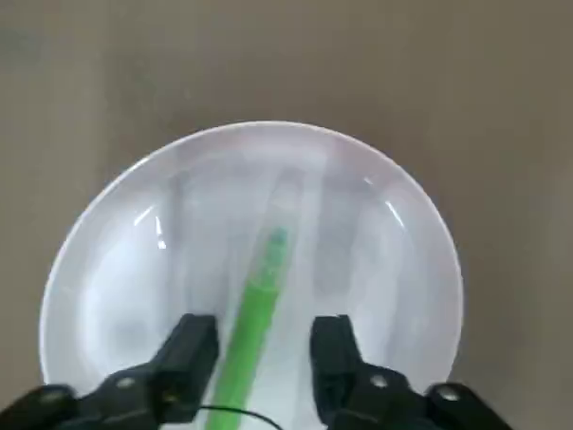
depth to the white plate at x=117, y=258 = 15.6 centimeters.
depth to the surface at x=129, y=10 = 14.6 centimeters.
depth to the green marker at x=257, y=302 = 17.4 centimeters.
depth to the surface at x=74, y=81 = 14.7 centimeters.
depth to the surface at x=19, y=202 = 15.1 centimeters.
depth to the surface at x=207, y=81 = 15.6 centimeters.
